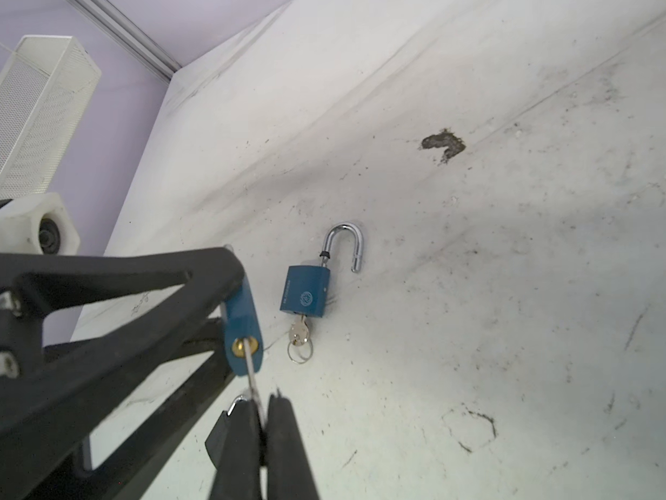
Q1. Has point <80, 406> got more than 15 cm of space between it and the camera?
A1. No

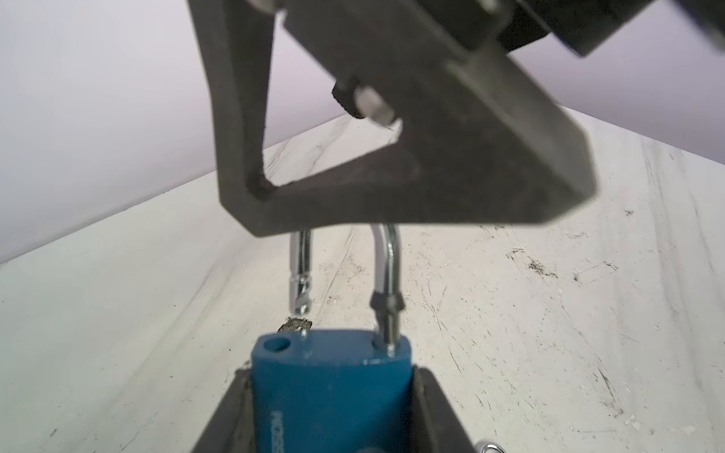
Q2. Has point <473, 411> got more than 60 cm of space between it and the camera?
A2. No

